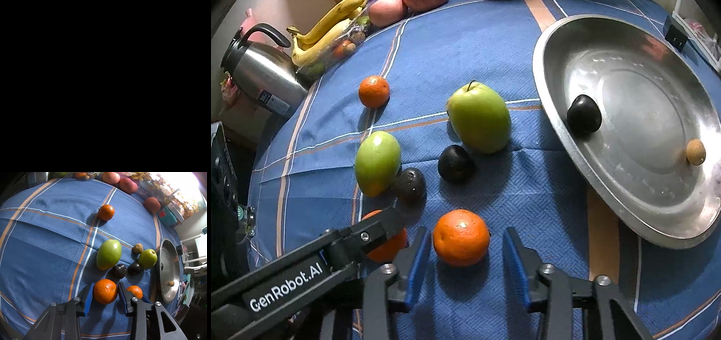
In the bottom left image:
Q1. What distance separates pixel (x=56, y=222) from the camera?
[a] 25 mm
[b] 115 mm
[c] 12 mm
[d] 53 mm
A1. b

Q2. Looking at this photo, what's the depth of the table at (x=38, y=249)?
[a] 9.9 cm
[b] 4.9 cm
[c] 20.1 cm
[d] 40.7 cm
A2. a

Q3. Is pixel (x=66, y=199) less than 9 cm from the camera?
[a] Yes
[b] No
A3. b

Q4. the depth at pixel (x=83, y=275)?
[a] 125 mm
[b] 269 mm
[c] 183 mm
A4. a

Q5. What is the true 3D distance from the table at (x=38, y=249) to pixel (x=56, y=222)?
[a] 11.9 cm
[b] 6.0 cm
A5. b

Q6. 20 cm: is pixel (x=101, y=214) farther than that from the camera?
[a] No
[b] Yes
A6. a

